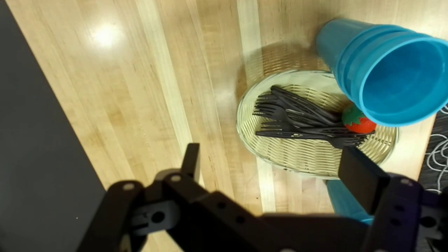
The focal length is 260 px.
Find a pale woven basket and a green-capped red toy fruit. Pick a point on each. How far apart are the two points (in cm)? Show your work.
Pale woven basket: at (308, 156), depth: about 41.9 cm
Green-capped red toy fruit: at (357, 123), depth: about 35.5 cm
Gap in the image plane: about 7.1 cm
Depth gap = 41.9 - 35.5 = 6.4 cm
Distance = sqrt(gap in the image plane^2 + depth gap^2) = sqrt(7.1^2 + 6.4^2) = 9.6 cm
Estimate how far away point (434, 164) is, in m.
0.449
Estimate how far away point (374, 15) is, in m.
0.333
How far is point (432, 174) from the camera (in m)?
0.461
